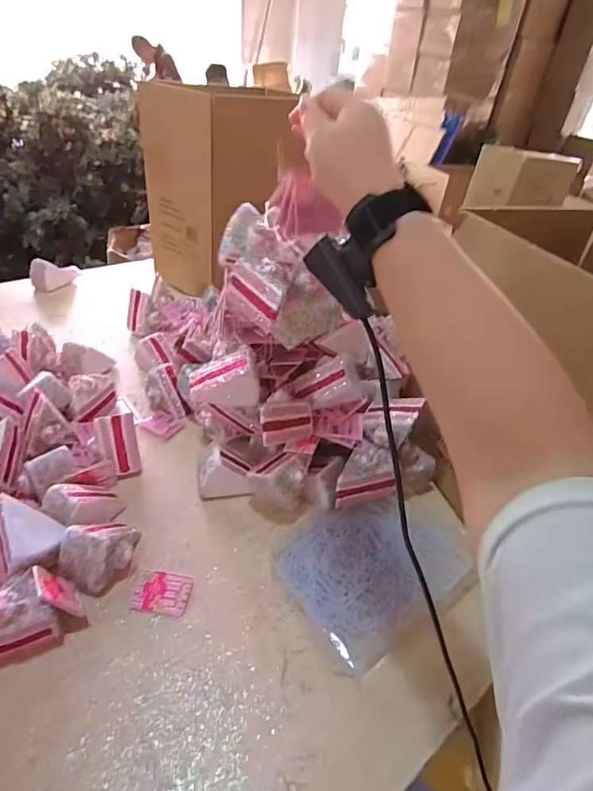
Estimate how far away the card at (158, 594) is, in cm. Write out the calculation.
Opposite edges: (132, 594), (191, 594)
Physical size ≈ 6.6 cm
Apparent size = 191 − 132 = 59 px
Focal length ≈ 440 px
Distance from the camera = focal length × physical size / apparent size = 440 × 6.6 / 59 = 49.2 cm
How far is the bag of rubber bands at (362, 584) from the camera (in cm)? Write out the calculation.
Opposite edges: (303, 612), (440, 508)
Physical size ≈ 21.0 cm
Apparent size = √((440 − 303)² + (612 − 508)²) = 172 px
Distance from the camera = focal length × physical size / apparent size = 440 × 21.0 / 172 = 53.7 cm
